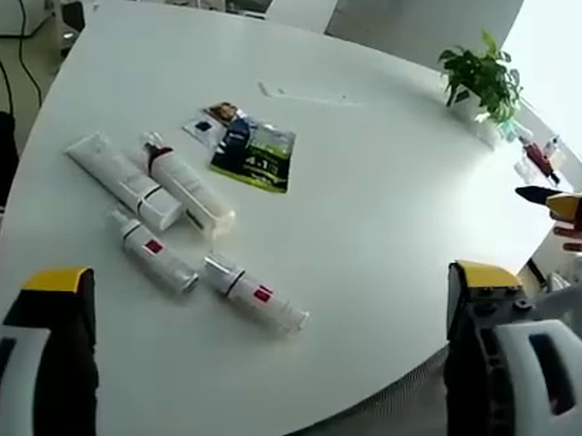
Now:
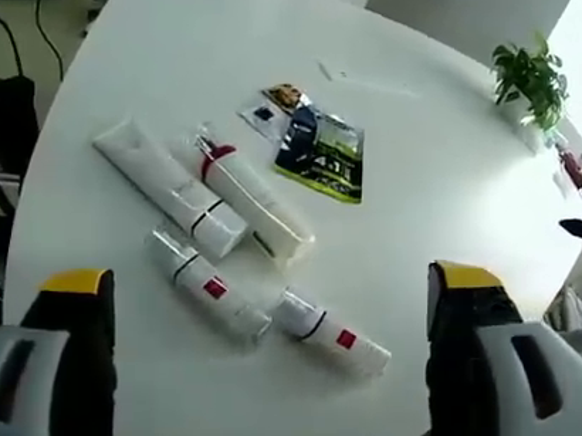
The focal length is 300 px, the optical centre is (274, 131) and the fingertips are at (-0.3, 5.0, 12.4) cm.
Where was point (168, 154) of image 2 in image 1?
[124, 157]
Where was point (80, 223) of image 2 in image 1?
[55, 210]
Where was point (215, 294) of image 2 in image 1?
[152, 251]
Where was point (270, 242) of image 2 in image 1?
[199, 218]
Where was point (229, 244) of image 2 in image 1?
[166, 219]
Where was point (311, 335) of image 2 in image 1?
[231, 290]
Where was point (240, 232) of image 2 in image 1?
[174, 210]
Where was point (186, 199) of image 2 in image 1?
[131, 187]
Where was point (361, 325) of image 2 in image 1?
[283, 289]
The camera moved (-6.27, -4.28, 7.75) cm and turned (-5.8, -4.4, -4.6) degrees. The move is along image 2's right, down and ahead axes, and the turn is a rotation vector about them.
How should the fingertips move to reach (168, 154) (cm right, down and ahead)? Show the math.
In image 1: (124, 157)
Lens distortion: noticeable, but triangulation still works here
Without the rotation = (124, 157) rotated by (5.8, 4.4, 4.6) degrees = (152, 115)
Shift in y = 115 - 154 = -39 px
Pixels from centre = 115 - 131 = -16 px
Depth = (focal length * move down - pixels from centre * move ahead) / shift = (300 * (-4.28) - (-16) * 7.75) / (-39) = (-1284 - (-124)) / (-39) = -1160 / (-39) = 29.7 cm
Right of the camera ≈ -11.0 cm
Down from the camera ≈ 2.3 cm
Offset = (right, down, depth) - fingertips = (-11.0, 2.3, 29.7) - (-0.3, 5.0, 12.4) = (-10.7, -2.7, 17.3) cm
Would closing now pinch that exact spot? no
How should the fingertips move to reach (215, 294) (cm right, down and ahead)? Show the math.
In image 1: (152, 251)
Lens distortion: noticeable, but triangulation still works here
Without the rotation = (152, 251) rotated by (5.8, 4.4, 4.6) degrees = (174, 206)
Shift in y = 206 - 294 = -88 px
Pixels from centre = 206 - 131 = 75 px
Depth = (focal length * move down - pixels from centre * move ahead) / shift = (300 * (-4.28) - 75 * 7.75) / (-88) = (-1284 - 581.25) / (-88) = -1865.25 / (-88) = 21.2 cm
Right of the camera ≈ -4.7 cm
Down from the camera ≈ 13.1 cm
Offset = (right, down, depth) - fingertips = (-4.7, 13.1, 21.2) - (-0.3, 5.0, 12.4) = (-4.4, 8.1, 8.8) cm
Would closing now pinch that exact spot? no
